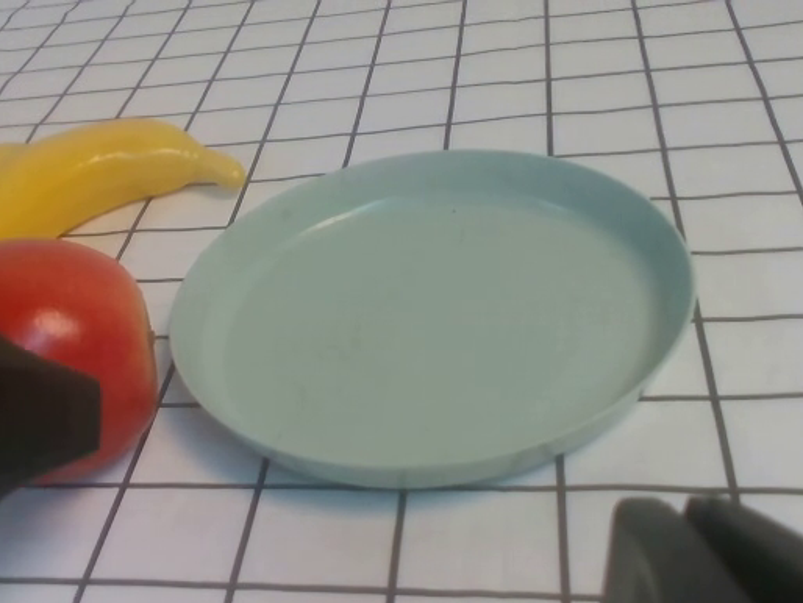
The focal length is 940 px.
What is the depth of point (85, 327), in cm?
32.0
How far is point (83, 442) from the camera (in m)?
0.27
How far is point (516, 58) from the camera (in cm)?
53.1
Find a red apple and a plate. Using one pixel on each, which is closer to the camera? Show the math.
Red apple: at (63, 300), depth ≈ 31.9 cm
Plate: at (438, 319), depth ≈ 36.4 cm
Comparison: 31.9 < 36.4
Answer: red apple
